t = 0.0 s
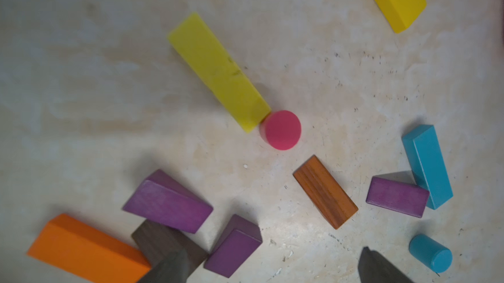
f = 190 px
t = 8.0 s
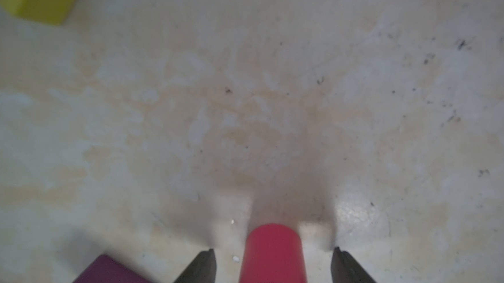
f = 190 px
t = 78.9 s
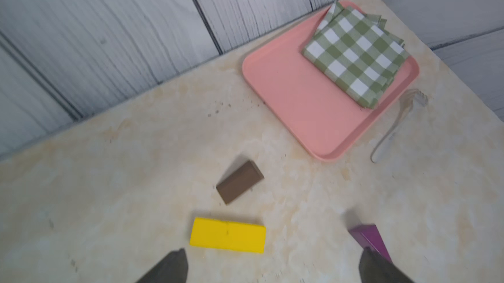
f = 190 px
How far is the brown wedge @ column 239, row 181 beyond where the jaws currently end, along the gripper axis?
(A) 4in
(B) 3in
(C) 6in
(C) 6in
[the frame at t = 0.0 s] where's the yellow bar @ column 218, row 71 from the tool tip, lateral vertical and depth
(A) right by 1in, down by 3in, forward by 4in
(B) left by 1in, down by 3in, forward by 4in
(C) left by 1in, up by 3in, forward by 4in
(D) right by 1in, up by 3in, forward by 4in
(C) left by 1in, up by 3in, forward by 4in
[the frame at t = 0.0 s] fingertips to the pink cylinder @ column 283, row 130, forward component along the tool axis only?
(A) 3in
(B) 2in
(A) 3in
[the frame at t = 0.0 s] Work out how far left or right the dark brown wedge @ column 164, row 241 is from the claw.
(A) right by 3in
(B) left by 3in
(B) left by 3in
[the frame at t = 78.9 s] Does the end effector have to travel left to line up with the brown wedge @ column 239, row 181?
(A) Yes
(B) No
(A) Yes
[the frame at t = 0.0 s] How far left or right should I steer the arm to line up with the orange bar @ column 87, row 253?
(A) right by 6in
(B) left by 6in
(B) left by 6in
